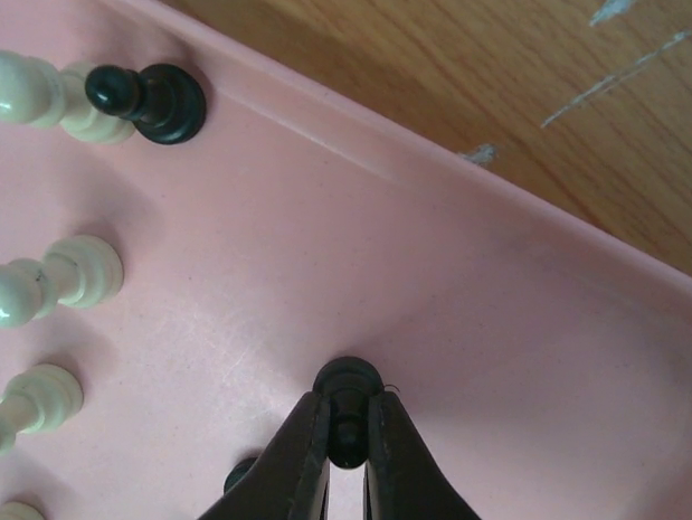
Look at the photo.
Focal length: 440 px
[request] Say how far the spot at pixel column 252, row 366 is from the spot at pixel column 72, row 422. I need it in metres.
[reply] 0.052 metres
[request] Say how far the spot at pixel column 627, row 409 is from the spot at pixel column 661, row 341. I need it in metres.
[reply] 0.017 metres
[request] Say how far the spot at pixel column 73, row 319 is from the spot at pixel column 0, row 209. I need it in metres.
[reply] 0.030 metres
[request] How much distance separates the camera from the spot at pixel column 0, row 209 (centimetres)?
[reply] 10.2 centimetres
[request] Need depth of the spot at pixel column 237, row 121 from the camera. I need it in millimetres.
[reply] 91 millimetres
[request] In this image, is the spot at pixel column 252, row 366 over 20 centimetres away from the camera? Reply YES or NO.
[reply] NO
